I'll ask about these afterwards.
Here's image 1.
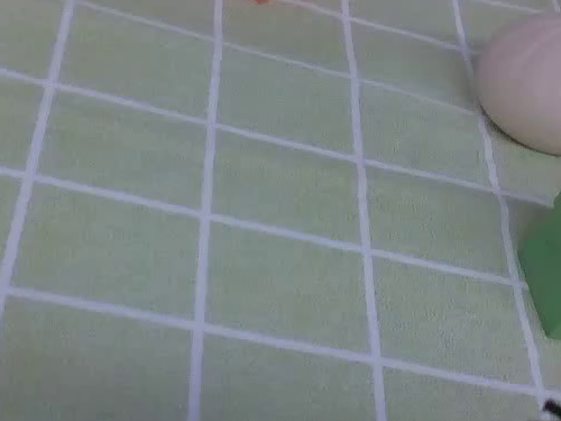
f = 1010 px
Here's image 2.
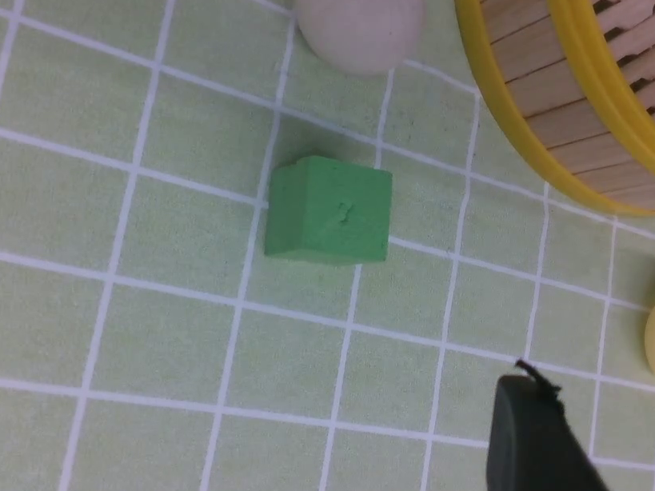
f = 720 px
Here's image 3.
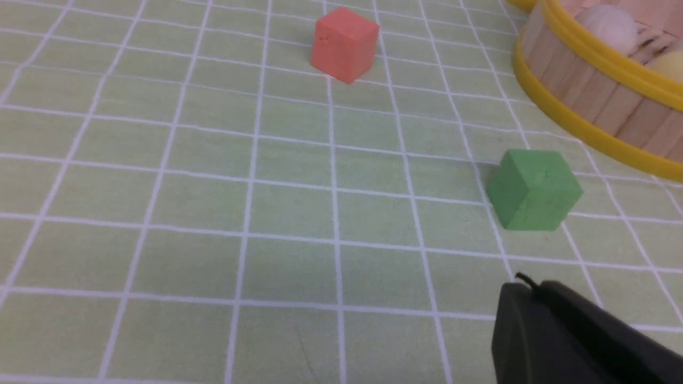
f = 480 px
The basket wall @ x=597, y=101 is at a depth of 349 millimetres.
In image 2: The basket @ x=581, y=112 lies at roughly 296 millimetres from the camera.
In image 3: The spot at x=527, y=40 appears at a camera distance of 420 millimetres.
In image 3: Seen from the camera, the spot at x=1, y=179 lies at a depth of 243 millimetres.
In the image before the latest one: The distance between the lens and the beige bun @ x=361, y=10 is 271 millimetres.
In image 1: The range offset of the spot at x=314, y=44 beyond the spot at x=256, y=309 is 100 millimetres.
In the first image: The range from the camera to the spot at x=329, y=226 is 301 millimetres.
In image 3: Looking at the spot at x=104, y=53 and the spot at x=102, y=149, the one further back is the spot at x=104, y=53.
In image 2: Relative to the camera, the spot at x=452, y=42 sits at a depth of 338 millimetres.
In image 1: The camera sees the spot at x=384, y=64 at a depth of 373 millimetres.
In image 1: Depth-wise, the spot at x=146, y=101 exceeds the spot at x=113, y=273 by 53 millimetres.
